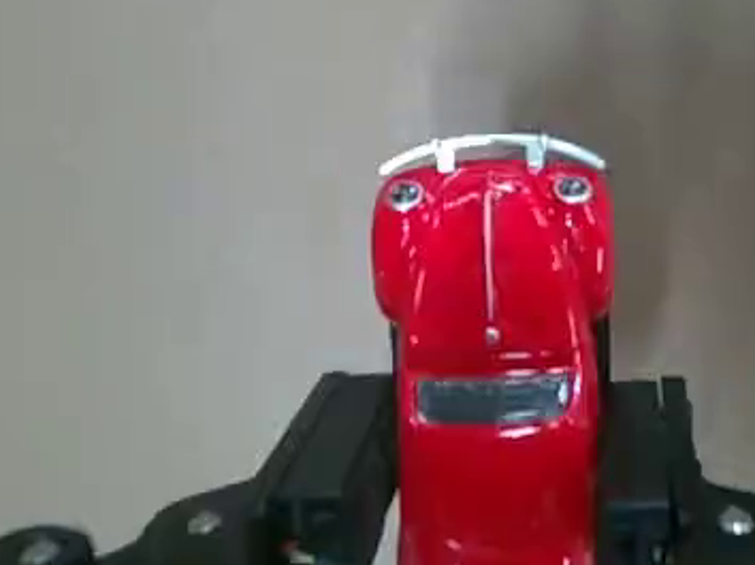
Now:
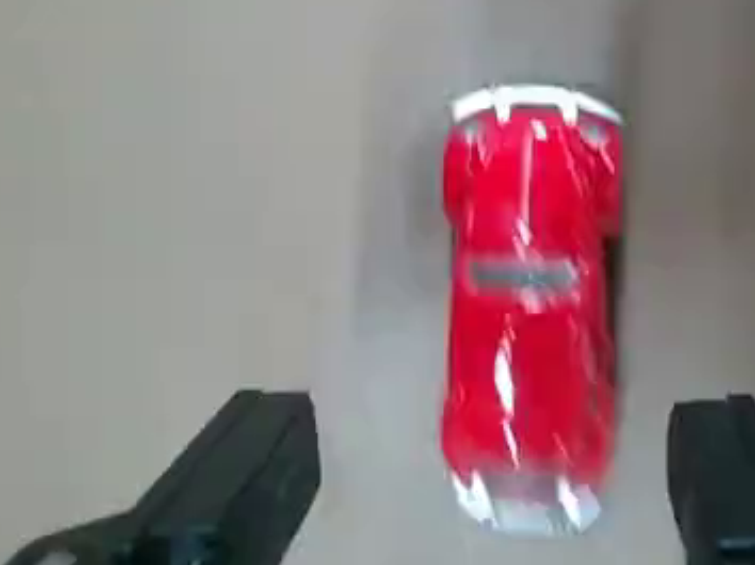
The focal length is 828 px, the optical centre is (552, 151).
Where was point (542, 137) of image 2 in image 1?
moved
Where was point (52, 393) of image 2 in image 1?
[146, 155]
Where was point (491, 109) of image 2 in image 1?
moved
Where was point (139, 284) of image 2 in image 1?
[238, 57]
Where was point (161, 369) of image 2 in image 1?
[251, 135]
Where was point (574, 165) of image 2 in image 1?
moved
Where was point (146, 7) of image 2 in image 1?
out of view
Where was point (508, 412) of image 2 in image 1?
moved
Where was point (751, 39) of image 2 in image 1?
out of view
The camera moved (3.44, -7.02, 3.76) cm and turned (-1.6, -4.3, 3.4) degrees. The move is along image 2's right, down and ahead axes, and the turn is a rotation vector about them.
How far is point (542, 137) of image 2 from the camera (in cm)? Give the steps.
In image 1: it moved, so can't triangulate
Estimated depth ≈ 19.6 cm
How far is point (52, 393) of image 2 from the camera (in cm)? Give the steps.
In image 1: (146, 155)
Lens distortion: small
With the camera's turn undone = (146, 155) rotated by (1.6, 4.3, -3.4) degrees = (221, 154)
Disparity in y = 154 - 393 = -239 px
Pixels from centre = 154 - 151 = 3 px
Depth = (focal length · move down - pixels from centre · move ahead) / disparity = (828 · (-7.02) - 3 · 3.76) / (-239) = (-5812.56 - 11.28) / (-239) = -5823.84 / (-239) = 24.4 cm
